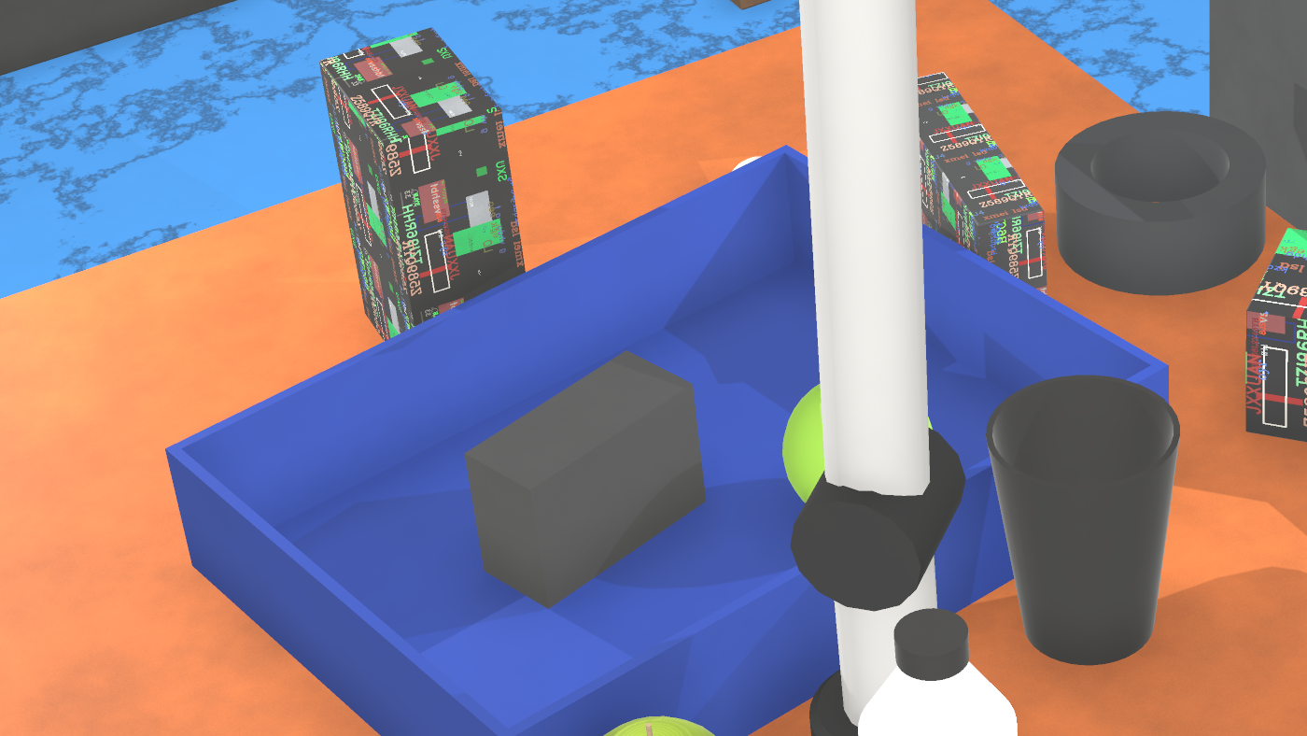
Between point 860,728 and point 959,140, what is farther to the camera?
point 959,140

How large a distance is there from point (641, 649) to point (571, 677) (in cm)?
3.8

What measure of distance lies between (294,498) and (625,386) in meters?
0.190

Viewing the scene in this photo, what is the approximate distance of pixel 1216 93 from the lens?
7.413 feet

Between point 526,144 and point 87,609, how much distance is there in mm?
470

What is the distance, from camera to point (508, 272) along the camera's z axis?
5.699 feet

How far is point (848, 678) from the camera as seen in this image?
1447 mm

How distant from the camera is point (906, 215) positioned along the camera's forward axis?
130.0 centimetres

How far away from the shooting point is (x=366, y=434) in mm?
1692

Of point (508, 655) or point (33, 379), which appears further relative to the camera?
point (33, 379)

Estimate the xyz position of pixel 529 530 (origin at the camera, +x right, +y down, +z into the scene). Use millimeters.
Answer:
(-60, 79, 1578)

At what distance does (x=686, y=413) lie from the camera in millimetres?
1623

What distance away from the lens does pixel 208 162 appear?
143.28 inches

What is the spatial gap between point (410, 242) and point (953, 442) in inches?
11.91

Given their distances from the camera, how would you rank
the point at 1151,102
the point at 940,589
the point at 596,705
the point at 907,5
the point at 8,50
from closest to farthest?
the point at 907,5
the point at 596,705
the point at 940,589
the point at 1151,102
the point at 8,50

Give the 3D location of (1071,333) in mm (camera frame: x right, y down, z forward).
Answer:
(211, -17, 1640)

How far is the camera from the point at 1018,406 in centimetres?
152.0
